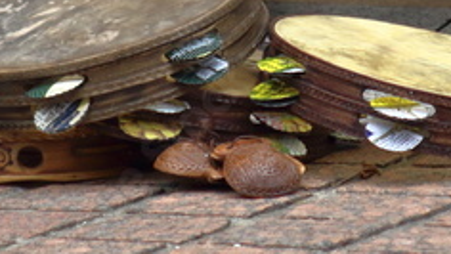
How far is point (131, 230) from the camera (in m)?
4.096
